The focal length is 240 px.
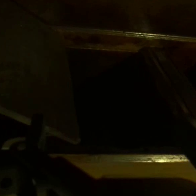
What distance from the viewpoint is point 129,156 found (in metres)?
0.257

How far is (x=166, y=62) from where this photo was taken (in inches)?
17.25

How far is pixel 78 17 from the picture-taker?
0.406 m

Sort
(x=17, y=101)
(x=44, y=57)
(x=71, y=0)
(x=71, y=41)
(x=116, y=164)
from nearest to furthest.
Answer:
(x=17, y=101) < (x=116, y=164) < (x=44, y=57) < (x=71, y=0) < (x=71, y=41)

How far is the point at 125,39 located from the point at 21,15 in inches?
7.67

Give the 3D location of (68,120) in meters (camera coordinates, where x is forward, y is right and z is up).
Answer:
(0.271, -0.033, -0.025)

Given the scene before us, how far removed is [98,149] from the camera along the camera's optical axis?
0.256m

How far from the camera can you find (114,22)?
0.428 m

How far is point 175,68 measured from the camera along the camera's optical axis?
0.428 metres

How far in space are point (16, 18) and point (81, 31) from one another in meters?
0.124

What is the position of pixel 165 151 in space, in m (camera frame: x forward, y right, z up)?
(0.278, 0.072, -0.058)

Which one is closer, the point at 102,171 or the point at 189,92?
the point at 102,171

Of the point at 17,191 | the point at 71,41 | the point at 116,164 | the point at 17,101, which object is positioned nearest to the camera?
the point at 17,191

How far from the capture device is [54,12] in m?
0.390

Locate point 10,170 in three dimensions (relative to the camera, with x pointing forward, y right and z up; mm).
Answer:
(109, -40, -33)

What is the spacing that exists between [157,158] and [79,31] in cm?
25.3

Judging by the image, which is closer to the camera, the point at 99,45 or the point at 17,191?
the point at 17,191

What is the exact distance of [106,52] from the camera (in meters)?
0.463

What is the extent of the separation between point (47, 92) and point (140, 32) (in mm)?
251

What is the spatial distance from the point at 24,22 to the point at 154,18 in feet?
0.747

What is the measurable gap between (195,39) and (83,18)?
22.2 centimetres

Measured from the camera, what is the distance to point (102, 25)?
0.426m

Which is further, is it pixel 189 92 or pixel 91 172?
pixel 189 92
